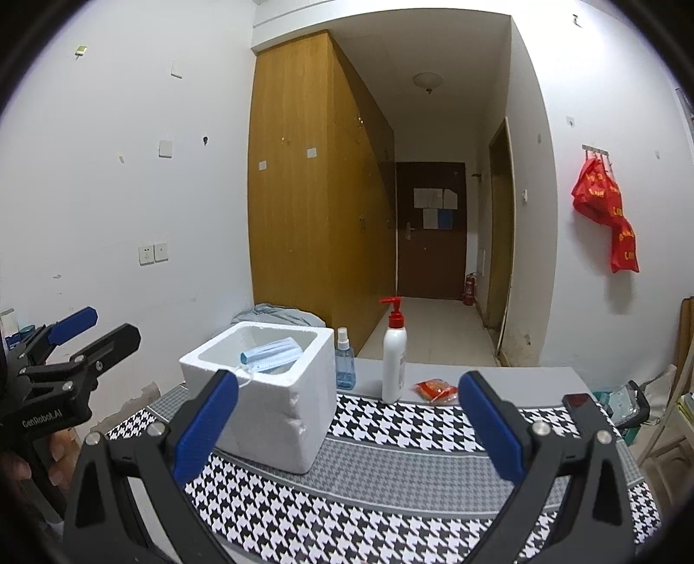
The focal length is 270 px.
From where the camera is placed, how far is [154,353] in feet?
3.368

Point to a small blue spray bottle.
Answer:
(343, 365)

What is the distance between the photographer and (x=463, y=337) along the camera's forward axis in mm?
2470

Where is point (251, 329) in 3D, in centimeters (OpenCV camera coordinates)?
(-16.9, 6.0, 44.4)

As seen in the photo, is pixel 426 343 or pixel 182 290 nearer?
pixel 182 290

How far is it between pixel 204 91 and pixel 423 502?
6.237 ft

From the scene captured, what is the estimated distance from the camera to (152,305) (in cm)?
101.4

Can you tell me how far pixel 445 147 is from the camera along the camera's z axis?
10.720 feet

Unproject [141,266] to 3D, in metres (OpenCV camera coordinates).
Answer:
(-0.943, -0.134, 0.944)

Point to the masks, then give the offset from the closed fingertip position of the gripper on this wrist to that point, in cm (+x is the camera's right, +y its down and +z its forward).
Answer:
(271, 353), offset (-10.3, 4.1, 21.0)

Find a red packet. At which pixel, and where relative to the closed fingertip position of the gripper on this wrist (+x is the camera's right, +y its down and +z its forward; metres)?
(435, 391), offset (0.166, 0.144, 0.332)

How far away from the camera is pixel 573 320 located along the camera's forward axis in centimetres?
104.1

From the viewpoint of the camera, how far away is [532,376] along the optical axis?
0.486m

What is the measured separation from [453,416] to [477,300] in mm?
3310

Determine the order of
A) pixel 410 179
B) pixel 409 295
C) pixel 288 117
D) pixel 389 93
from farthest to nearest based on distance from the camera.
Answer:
pixel 409 295 → pixel 410 179 → pixel 389 93 → pixel 288 117

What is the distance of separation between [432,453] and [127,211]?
134.7 centimetres

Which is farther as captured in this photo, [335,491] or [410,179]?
[410,179]

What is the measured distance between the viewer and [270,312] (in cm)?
168.3

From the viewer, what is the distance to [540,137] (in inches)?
39.41

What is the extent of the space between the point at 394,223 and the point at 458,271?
1.176 metres

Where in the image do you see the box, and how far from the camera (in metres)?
(264,398), 0.271 metres
